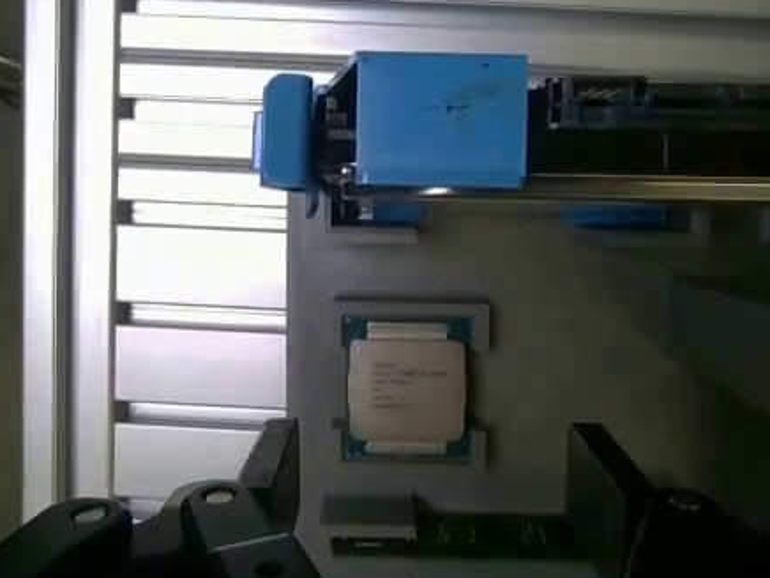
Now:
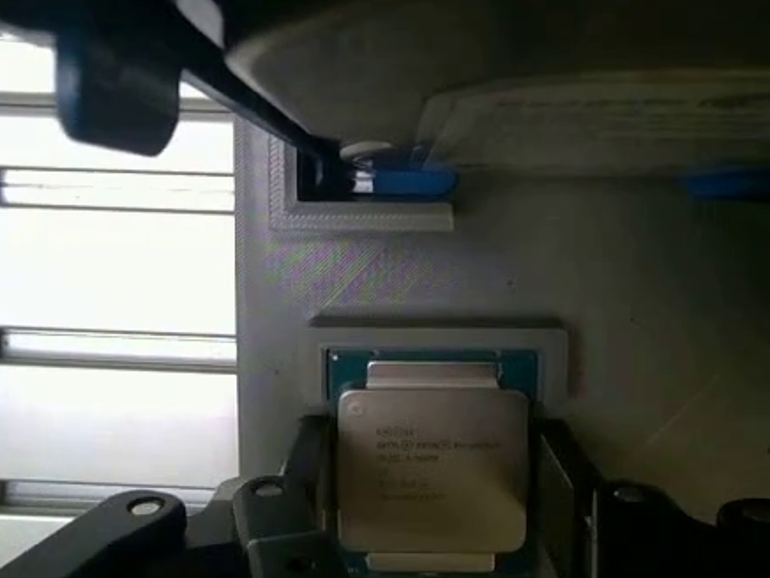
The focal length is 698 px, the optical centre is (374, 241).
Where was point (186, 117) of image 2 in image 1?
[256, 171]
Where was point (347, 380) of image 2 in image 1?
[354, 334]
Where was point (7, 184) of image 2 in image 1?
[138, 211]
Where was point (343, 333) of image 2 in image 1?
[353, 305]
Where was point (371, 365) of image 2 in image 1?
[370, 324]
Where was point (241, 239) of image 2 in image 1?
[291, 247]
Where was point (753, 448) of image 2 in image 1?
[607, 380]
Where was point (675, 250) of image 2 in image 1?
[557, 256]
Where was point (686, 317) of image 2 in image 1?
[564, 298]
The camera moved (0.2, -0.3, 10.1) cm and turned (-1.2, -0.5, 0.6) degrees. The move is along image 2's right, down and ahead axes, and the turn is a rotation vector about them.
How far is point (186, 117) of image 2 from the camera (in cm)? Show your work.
Match in image 1: (256, 171)
Lens distortion: small
Corrected for the turn = (256, 171) rotated by (1.2, 0.5, -0.6) degrees = (261, 158)
Parallax in x = 261 − 186 = 75 px
Pixels from centre = 261 − 374 = -113 px
Depth = (focal length × move right − pixels from centre × move ahead) ÷ parallax = (698 × 0.2 − (-113) × 10.1) ÷ 75 = (139.6 − (-1141.3)) ÷ 75 = 1280.9 ÷ 75 = 17.1 cm
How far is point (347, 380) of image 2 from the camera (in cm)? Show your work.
Match in image 1: (354, 334)
Lens distortion: small
Corrected for the turn = (354, 334) rotated by (1.2, 0.5, -0.6) degrees = (361, 319)
Parallax in y = 319 − 380 = -61 px
Pixels from centre = 319 − 241 = 78 px
Depth = (focal length × move down − pixels from centre × move ahead) ÷ parallax = (698 × (-0.3) − 78 × 10.1) ÷ (-61) = (-209.4 − 787.8) ÷ (-61) = -997.2 ÷ (-61) = 16.3 cm
